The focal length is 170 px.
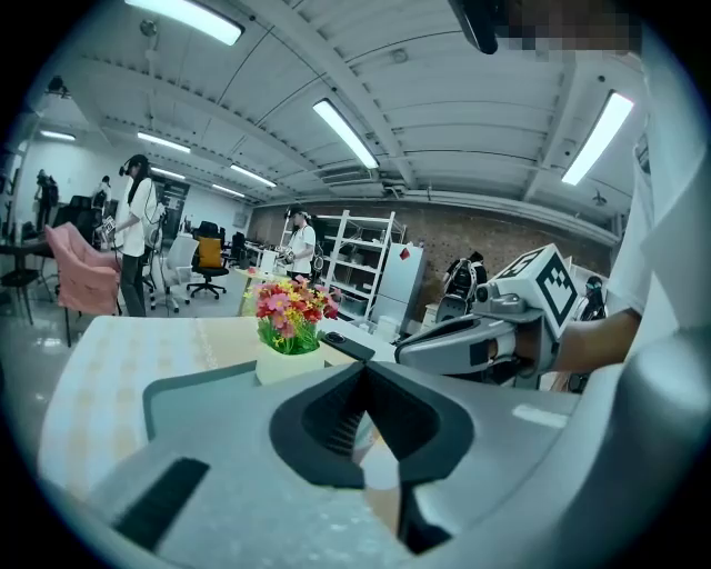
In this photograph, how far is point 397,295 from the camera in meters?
2.494

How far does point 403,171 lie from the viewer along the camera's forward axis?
2.372m

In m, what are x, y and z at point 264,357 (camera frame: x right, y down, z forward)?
(-0.154, 0.122, 0.238)

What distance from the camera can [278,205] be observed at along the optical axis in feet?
15.364

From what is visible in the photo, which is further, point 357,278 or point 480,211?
point 357,278

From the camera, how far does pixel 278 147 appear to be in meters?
2.342

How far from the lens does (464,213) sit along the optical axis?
2543 millimetres

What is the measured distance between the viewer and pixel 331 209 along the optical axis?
4.118 meters

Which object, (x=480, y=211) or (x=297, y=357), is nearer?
(x=297, y=357)

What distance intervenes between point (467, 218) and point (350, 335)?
9.819ft

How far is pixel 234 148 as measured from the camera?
8.422 ft

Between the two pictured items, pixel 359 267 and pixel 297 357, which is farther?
pixel 359 267

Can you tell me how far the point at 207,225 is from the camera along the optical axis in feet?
7.068

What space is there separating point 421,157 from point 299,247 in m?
2.214

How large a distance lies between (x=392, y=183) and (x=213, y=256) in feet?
10.967

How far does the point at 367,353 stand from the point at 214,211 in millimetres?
6746

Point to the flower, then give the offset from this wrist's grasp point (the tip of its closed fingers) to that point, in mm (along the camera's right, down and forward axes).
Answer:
(291, 315), offset (-111, -3, 130)

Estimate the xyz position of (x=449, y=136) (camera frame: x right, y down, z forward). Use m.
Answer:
(1.119, -1.833, 1.562)
